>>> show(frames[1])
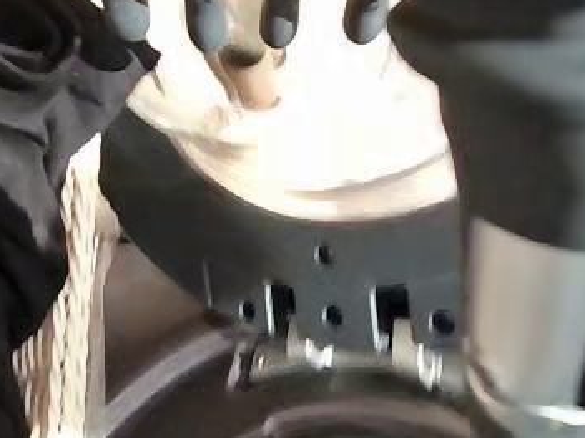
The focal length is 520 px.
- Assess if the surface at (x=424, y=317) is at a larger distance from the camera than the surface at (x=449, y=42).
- Yes.
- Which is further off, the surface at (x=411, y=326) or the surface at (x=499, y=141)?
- The surface at (x=411, y=326) is further.
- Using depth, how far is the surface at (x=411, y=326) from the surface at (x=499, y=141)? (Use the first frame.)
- 20.8 centimetres
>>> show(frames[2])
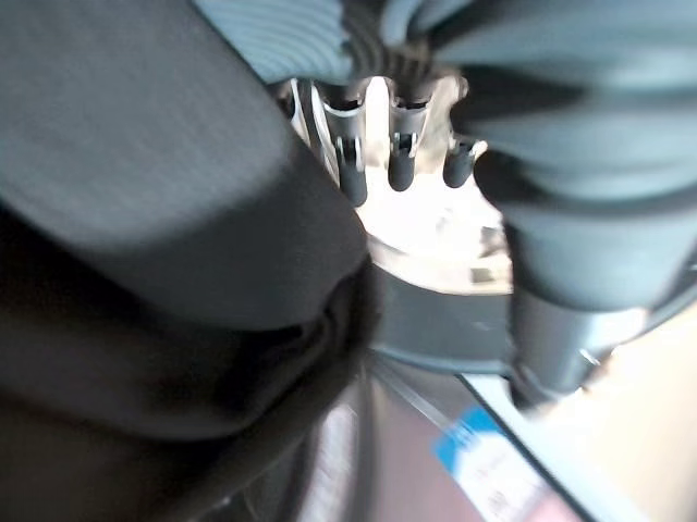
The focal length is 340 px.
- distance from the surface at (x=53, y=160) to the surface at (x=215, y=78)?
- 3.4 centimetres
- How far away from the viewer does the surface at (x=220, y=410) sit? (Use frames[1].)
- Somewhere near 34.8 centimetres.
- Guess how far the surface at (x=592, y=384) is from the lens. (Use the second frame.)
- 9.7 centimetres from the camera.
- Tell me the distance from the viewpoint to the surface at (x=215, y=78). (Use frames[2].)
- It's 6.9 centimetres away.
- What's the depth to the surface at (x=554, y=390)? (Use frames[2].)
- Somewhere near 9.9 centimetres.
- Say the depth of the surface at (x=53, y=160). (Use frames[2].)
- 6.4 centimetres or so.
